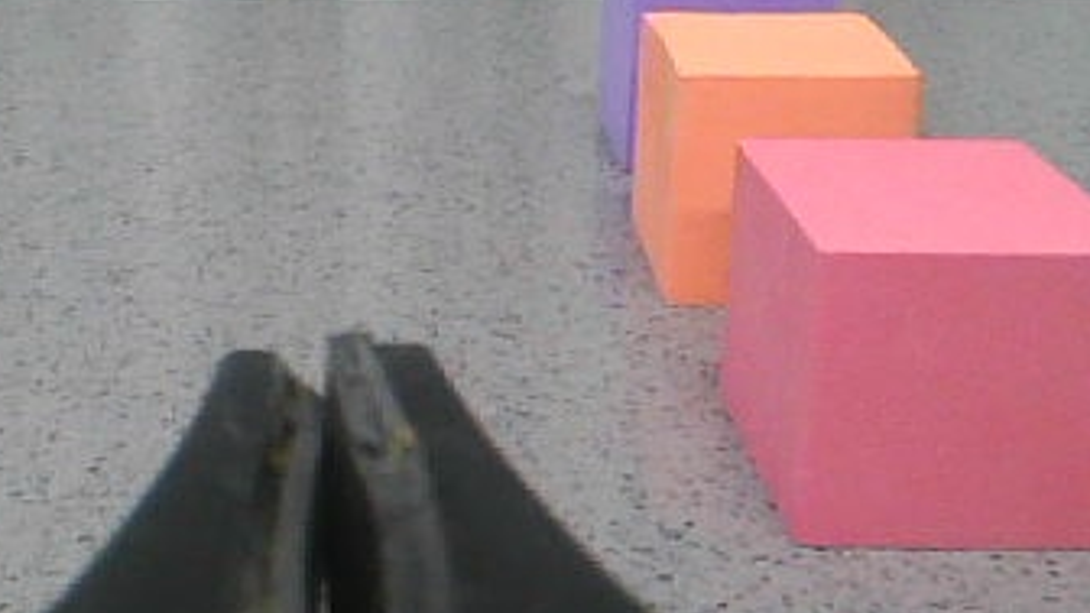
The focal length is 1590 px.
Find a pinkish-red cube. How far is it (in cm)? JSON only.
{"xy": [939, 325], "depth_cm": 28.8}
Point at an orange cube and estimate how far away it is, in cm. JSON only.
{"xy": [728, 79], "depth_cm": 38.6}
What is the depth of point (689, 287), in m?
0.40
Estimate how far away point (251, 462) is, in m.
0.10
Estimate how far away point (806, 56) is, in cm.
40.1
